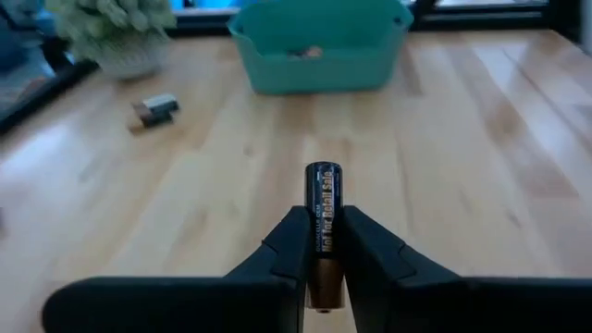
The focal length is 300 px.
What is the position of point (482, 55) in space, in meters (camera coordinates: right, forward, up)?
(0.263, 0.426, 0.164)

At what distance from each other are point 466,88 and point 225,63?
338 millimetres

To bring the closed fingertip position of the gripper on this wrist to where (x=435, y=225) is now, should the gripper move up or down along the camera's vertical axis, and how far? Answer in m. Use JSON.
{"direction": "down", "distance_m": 0.023}

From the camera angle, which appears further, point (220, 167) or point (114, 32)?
point (114, 32)

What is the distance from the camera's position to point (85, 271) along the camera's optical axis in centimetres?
21.2

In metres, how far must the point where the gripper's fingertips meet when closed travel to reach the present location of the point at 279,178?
0.16

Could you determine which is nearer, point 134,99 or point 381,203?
point 381,203

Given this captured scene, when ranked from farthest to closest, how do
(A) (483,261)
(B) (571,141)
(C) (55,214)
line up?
1. (B) (571,141)
2. (C) (55,214)
3. (A) (483,261)

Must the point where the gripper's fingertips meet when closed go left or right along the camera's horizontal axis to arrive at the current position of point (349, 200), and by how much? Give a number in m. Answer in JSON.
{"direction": "right", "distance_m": 0.031}

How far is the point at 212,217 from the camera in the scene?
0.24 m

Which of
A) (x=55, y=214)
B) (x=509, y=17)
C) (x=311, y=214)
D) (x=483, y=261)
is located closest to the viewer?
(x=311, y=214)

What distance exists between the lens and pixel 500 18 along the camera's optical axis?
478mm

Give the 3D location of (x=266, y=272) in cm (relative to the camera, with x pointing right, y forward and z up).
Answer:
(-0.7, 6.1, -2.1)

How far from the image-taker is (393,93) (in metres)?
0.36

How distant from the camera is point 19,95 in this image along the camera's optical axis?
38.9 cm

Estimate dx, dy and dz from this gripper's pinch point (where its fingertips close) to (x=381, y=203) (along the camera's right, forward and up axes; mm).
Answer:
(56, 131, -8)

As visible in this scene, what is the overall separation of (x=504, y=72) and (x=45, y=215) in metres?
0.53

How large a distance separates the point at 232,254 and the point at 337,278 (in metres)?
0.14

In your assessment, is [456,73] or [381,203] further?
[456,73]

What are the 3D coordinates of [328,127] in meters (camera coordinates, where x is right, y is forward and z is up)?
(0.032, 0.322, 0.045)

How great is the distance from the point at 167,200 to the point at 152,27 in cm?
24.7

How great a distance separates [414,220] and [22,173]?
374mm

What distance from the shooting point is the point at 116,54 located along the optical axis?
1.256ft

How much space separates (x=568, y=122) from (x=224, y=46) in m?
0.48

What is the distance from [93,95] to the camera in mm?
410

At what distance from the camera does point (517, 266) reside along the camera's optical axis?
0.638 feet

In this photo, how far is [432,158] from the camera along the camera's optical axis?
10.82 inches
